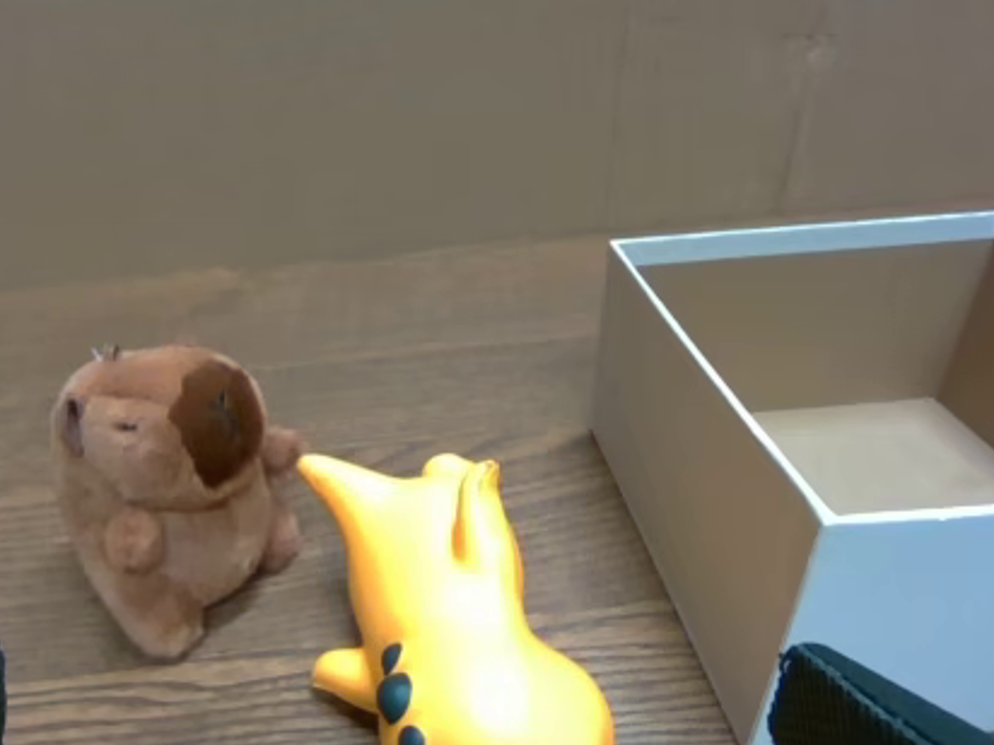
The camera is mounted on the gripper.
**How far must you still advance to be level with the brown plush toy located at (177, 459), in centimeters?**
15.2 centimeters

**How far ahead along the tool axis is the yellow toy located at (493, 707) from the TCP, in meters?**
0.074 meters

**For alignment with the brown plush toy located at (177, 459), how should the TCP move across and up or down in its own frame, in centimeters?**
left 7.2 centimeters, down 6.1 centimeters

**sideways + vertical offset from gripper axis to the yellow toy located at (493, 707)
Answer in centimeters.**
right 2.6 centimeters, down 8.8 centimeters

